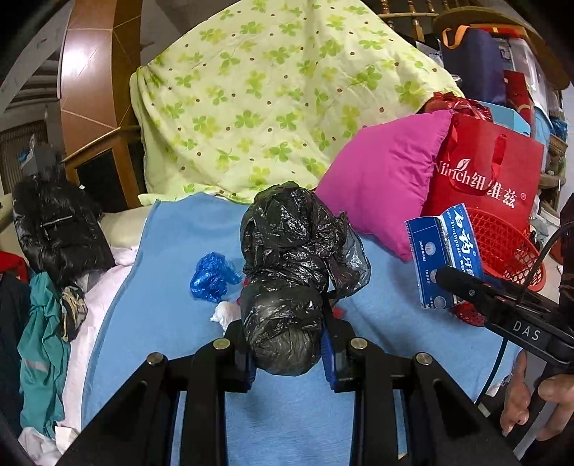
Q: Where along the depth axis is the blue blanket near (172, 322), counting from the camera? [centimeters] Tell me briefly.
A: The blue blanket near (172, 322) sits 35.6 centimeters from the camera.
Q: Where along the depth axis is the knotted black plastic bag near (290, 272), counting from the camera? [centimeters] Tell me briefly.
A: The knotted black plastic bag near (290, 272) sits 10.6 centimeters from the camera.
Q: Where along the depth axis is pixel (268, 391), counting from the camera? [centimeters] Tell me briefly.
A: Pixel (268, 391) sits 24.5 centimeters from the camera.
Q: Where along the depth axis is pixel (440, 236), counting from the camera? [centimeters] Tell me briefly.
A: Pixel (440, 236) sits 14.9 centimeters from the camera.
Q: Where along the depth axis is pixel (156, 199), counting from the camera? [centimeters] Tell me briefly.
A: Pixel (156, 199) sits 70.1 centimeters from the camera.
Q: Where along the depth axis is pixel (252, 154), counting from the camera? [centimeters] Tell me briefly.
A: Pixel (252, 154) sits 93.4 centimeters from the camera.
